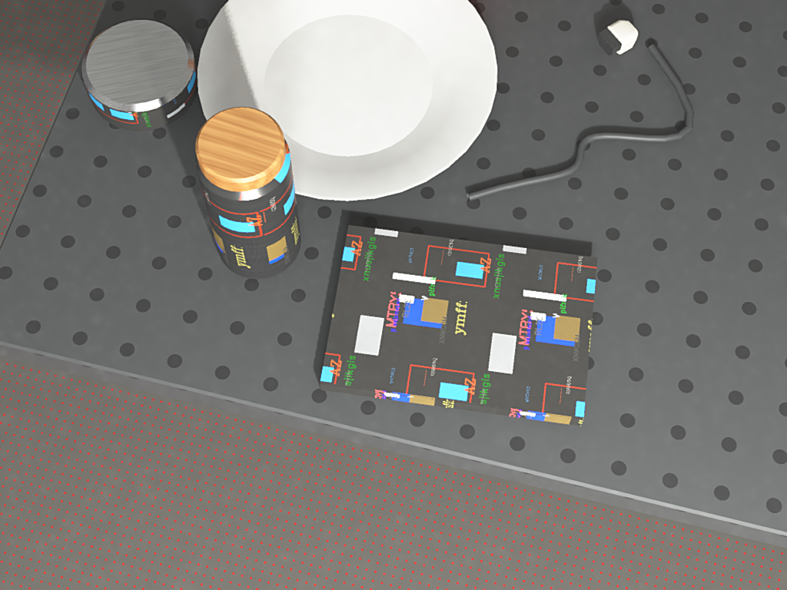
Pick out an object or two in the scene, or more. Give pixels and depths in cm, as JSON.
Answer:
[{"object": "can", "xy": [141, 74], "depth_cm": 95.3}, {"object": "plug", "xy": [618, 38], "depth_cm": 99.2}]

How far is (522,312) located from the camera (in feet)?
2.94

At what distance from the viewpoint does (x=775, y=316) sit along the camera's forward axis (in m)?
0.91

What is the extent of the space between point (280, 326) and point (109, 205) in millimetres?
164

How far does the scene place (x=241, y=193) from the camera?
2.648 ft

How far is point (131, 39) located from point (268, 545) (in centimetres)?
73.1

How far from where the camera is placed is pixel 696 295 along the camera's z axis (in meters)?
0.92

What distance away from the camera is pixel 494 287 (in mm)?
905

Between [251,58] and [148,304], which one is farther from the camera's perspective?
[251,58]

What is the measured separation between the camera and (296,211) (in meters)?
0.88

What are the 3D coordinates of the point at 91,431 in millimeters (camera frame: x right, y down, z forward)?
(-373, 168, 1563)

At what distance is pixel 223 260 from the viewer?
36.06 inches

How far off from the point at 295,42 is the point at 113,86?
15.0cm

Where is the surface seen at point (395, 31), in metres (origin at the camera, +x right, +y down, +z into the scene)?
(0.002, -0.210, 1.009)

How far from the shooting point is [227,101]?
38.09 inches

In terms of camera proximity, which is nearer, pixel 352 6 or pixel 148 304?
pixel 148 304

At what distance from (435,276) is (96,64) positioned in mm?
305
